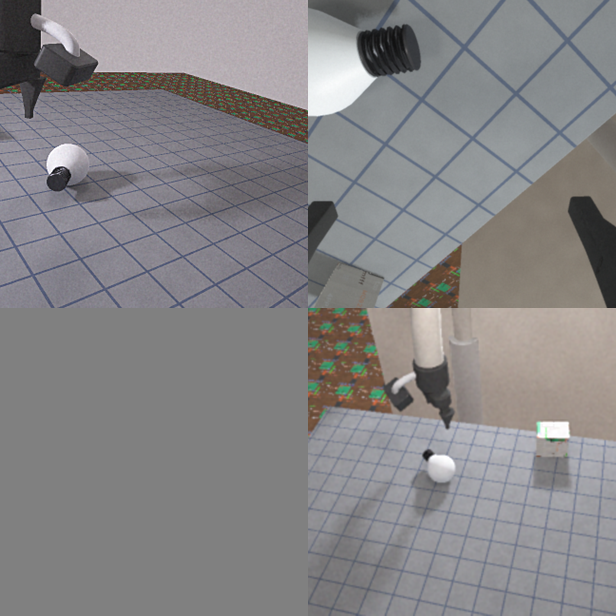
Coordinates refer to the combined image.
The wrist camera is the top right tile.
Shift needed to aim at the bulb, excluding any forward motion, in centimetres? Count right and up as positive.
(-6.6, 4.7)
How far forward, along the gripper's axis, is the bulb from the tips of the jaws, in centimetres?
5.0
